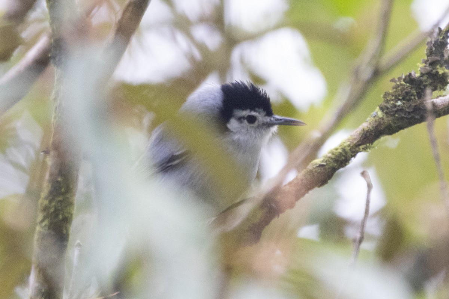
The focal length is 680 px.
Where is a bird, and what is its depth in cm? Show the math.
Location: (227, 129)
Endpoints: (161, 179), (269, 98)
Apparent size = √((269 - 161)² + (179 - 98)²) = 135 px
Actual size ≈ 4.3 cm
Depth = focal length × actual size / apparent size = 680 × 4.3 / 135 = 21.7 cm
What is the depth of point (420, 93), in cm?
15.8
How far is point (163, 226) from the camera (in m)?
0.124
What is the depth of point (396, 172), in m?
0.151
